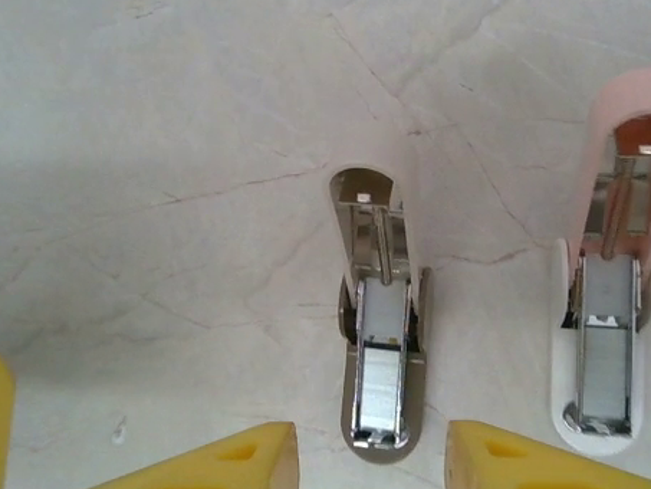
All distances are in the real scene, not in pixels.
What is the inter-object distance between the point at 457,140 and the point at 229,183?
0.286 feet

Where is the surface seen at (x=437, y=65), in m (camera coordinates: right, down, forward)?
(0.040, -0.064, 0.200)

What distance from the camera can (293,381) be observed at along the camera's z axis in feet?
0.671

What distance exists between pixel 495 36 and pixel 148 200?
145 mm

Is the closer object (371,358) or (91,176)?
(371,358)

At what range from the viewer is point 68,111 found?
0.242 meters

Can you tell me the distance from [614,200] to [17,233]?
228 mm

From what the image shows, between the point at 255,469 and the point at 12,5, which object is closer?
the point at 255,469

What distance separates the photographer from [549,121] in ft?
0.617

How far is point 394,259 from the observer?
171 millimetres

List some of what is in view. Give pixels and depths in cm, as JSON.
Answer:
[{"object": "bright strip", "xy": [381, 381], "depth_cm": 17.8}, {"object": "grey stapler", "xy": [378, 325], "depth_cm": 17.7}, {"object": "pink-and-white stapler", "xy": [618, 281], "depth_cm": 15.8}, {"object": "table", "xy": [124, 108], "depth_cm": 23.5}]

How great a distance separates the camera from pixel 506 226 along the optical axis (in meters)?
0.189

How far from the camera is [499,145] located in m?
0.192

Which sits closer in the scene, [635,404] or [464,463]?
[464,463]

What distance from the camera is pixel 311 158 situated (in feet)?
0.691

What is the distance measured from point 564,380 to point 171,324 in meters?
0.142

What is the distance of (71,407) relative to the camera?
0.229 m

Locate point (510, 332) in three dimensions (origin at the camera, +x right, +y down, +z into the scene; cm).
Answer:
(6.2, 3.0, 18.5)
